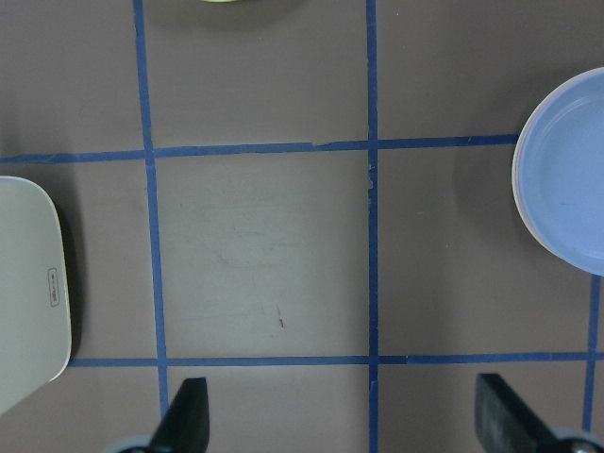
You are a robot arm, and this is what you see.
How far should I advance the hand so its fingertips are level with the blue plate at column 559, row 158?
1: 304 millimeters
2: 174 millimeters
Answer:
1
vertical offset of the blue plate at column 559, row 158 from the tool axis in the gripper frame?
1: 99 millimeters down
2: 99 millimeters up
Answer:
2
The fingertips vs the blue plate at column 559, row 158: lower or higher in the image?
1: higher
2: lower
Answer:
2
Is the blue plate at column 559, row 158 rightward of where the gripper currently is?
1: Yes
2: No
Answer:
1
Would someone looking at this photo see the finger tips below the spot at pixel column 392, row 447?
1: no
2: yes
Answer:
1
